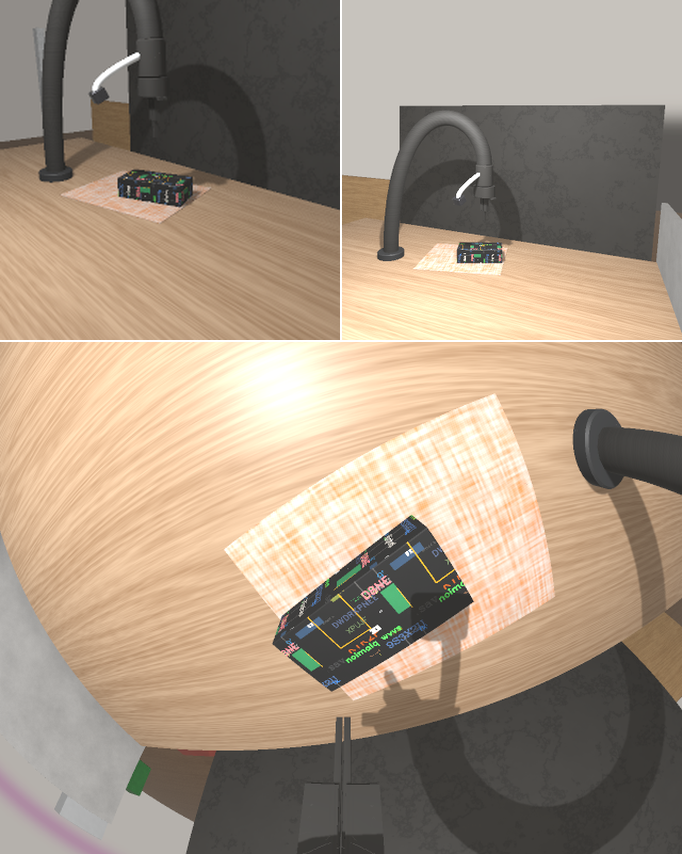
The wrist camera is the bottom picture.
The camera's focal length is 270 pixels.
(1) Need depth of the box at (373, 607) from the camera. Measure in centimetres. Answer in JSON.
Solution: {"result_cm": 20.6}
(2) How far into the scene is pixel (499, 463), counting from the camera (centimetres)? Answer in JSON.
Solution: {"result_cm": 19.1}
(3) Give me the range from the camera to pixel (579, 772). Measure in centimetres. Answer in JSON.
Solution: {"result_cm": 33.3}
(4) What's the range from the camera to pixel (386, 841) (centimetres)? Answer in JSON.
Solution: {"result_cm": 39.3}
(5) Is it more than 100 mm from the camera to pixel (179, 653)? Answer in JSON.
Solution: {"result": true}
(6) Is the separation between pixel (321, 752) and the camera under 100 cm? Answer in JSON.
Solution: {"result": true}
